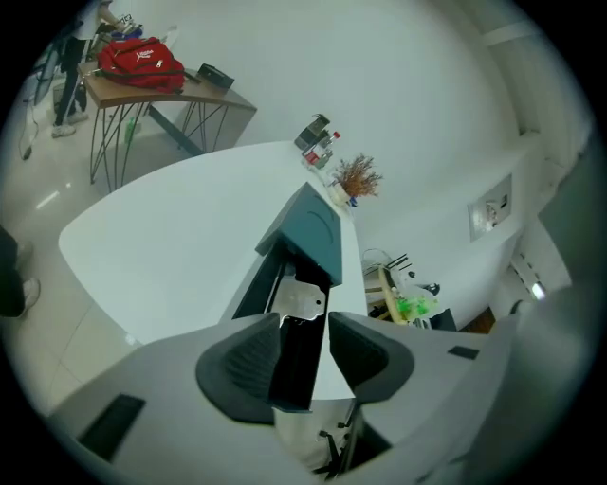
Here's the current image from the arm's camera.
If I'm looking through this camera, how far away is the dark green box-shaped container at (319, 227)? 302 millimeters.
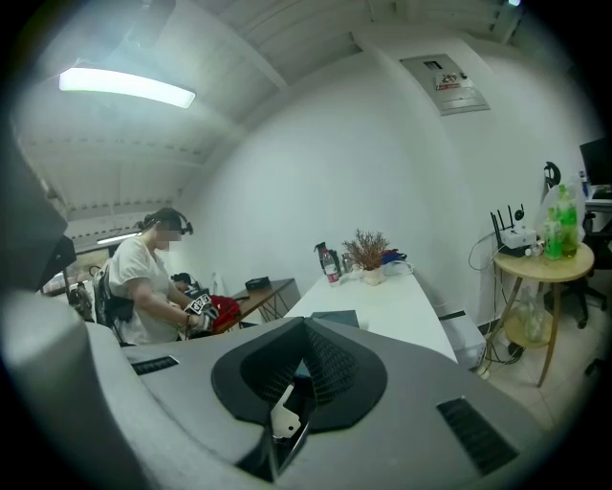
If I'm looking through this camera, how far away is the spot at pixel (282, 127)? 1377 millimeters.
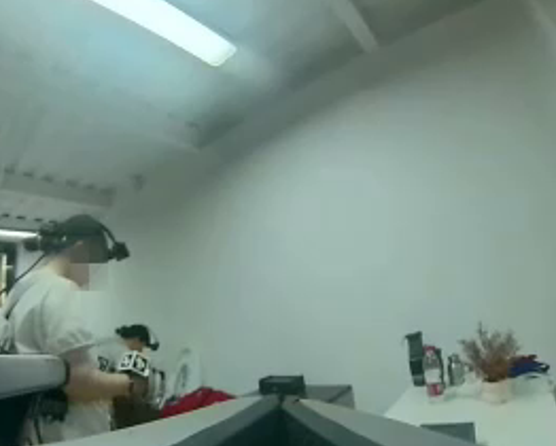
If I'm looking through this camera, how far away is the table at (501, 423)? 820 millimeters.
